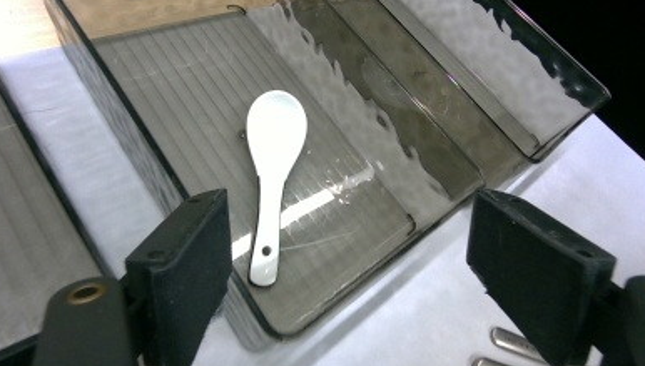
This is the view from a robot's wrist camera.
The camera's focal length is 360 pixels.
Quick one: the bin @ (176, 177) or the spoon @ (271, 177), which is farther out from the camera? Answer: spoon
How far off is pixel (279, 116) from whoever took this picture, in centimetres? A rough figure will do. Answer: 26
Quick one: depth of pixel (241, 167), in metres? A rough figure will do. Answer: 0.25
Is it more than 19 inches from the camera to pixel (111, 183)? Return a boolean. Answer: false
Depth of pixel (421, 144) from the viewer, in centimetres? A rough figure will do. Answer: 24
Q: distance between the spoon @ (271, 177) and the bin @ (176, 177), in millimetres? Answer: 89
